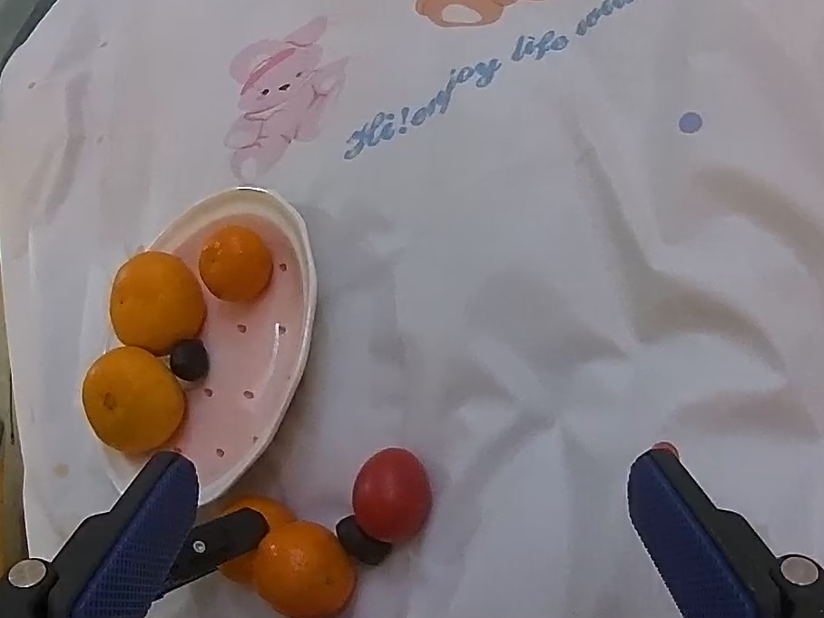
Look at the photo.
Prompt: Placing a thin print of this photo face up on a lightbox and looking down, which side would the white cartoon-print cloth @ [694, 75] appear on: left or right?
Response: right

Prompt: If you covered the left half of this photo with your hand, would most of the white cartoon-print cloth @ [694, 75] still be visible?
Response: yes

